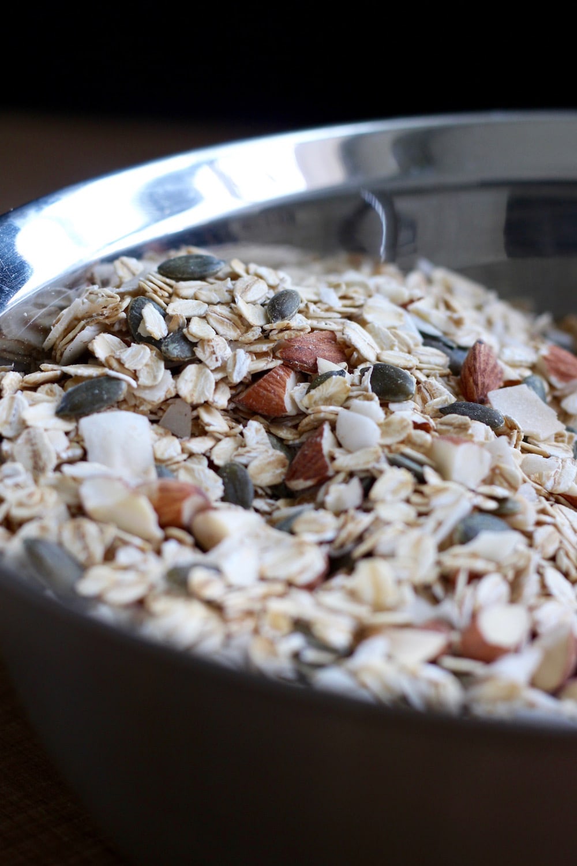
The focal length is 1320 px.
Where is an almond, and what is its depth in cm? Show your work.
Pixel: (175, 501)
Edge pixels: (137, 488), (212, 506)
Apparent size = √((212 − 137)² + (506 − 488)²) = 77 px
Actual size ≈ 1.2 cm
Depth = focal length × actual size ÷ apparent size = 1320 × 1.2 ÷ 77 = 20.6 cm
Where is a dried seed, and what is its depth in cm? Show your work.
Pixel: (91, 397)
Edge pixels: (55, 411), (126, 383)
Apparent size = √((126 − 55)² + (411 − 383)²) = 76 px
Actual size ≈ 1.3 cm
Depth = focal length × actual size ÷ apparent size = 1320 × 1.3 ÷ 76 = 22.6 cm
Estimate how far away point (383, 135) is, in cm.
33.1
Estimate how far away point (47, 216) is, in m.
0.269
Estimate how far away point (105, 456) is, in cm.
22.1
